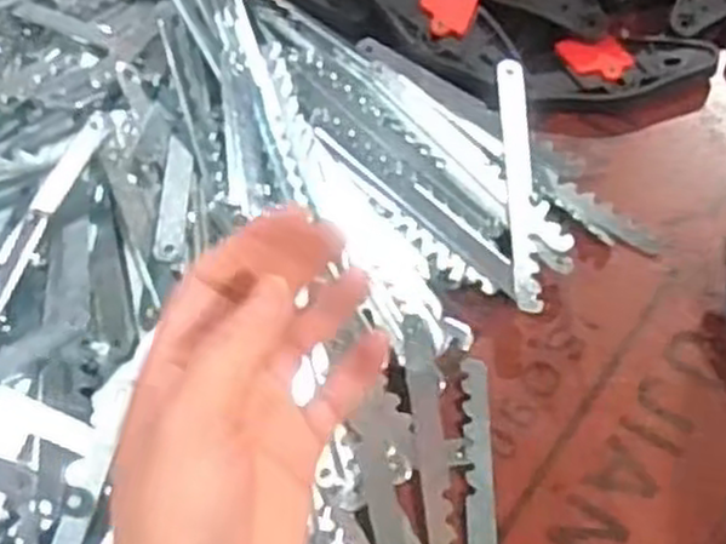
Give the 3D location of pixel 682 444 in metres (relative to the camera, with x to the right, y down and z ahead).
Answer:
(0.144, 0.078, 0.407)

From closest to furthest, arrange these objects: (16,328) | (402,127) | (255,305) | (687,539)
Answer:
(255,305)
(687,539)
(16,328)
(402,127)

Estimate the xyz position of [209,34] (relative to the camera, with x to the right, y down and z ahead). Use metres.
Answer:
(-0.078, -0.123, 0.505)

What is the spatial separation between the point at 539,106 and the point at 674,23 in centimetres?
8.9

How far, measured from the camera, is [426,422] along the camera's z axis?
0.420 metres

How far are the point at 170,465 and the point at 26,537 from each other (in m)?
0.162

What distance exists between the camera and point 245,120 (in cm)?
48.1

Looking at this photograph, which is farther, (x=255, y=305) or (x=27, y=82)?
(x=27, y=82)

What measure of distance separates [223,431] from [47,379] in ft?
0.551

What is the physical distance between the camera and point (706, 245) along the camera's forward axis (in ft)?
1.486

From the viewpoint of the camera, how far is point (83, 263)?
452mm

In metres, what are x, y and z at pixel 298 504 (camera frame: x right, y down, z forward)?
(-0.022, 0.082, 0.329)

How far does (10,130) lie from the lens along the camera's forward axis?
1.567ft

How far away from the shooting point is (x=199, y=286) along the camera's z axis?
33.5 cm

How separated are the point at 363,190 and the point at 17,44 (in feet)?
0.670

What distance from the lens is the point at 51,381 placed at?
42.8cm

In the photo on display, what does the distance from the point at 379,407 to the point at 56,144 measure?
20.1cm

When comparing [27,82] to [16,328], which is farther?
[27,82]

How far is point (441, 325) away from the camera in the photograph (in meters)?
0.446

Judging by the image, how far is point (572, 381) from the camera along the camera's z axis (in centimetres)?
43.0

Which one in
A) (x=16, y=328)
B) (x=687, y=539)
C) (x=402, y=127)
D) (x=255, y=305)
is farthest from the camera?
(x=402, y=127)

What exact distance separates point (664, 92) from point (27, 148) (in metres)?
0.331

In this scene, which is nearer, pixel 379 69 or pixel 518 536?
pixel 518 536
